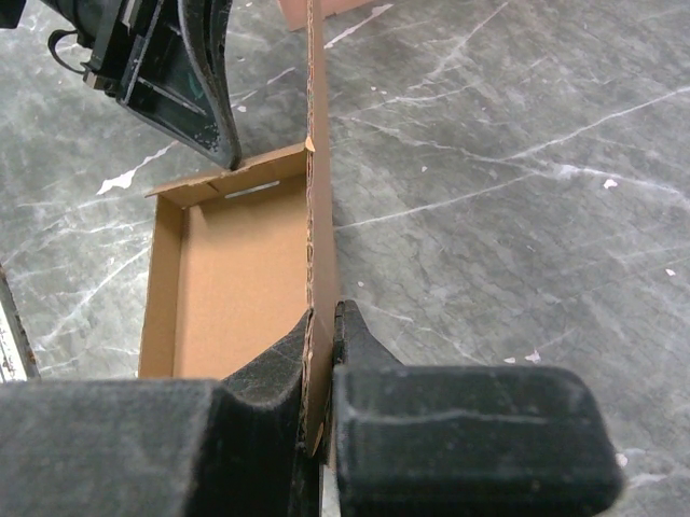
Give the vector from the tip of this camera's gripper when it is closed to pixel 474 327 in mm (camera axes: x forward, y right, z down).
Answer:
(152, 90, 35)

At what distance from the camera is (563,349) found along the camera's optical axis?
11.37 inches

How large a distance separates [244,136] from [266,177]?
0.077 m

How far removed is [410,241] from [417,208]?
0.029 metres

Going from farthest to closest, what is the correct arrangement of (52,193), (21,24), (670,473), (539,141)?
(21,24) > (52,193) > (539,141) > (670,473)

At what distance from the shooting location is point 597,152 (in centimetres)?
33.0

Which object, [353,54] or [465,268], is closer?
[465,268]

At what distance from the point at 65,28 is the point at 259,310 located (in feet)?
1.342

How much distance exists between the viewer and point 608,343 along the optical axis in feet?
0.939

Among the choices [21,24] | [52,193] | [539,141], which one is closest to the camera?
[539,141]

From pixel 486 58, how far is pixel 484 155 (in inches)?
3.87

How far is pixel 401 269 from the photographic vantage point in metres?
0.321

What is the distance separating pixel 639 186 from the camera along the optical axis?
31.7cm

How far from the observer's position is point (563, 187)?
32.5cm

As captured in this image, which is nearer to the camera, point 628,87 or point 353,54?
point 628,87

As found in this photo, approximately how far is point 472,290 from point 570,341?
7.4 cm

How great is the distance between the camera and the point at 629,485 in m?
0.259

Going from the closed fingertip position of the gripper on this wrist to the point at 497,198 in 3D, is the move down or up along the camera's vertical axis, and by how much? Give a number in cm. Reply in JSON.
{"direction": "up", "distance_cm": 6.1}

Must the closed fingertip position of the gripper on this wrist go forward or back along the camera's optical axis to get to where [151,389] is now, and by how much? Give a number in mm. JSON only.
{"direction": "back", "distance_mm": 116}

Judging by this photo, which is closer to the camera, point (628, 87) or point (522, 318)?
point (522, 318)

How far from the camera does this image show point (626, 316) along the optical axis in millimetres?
290

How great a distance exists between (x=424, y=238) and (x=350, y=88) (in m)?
0.158

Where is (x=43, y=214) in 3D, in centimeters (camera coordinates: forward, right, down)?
(38.2, -28.2, -3.7)

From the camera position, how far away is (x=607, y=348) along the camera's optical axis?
11.24 inches

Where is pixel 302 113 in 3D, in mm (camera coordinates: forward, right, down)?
(379, -45, -127)

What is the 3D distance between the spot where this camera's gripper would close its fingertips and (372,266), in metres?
0.177

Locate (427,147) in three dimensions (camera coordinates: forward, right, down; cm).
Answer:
(35.2, 6.2, -9.0)
